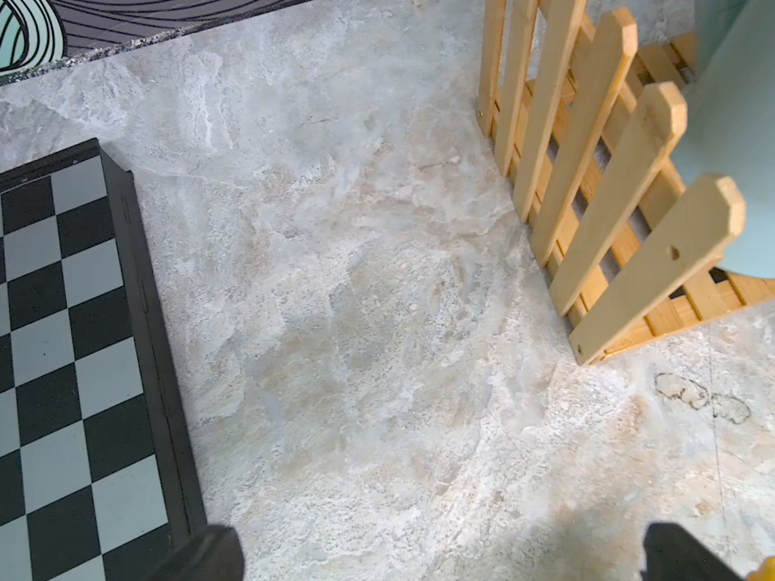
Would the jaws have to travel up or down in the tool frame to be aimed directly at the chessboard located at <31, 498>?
You'd move down.

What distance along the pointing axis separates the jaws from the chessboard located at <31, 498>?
Roughly 0.099 metres ahead of the tips.

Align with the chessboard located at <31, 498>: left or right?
I'm going with left.

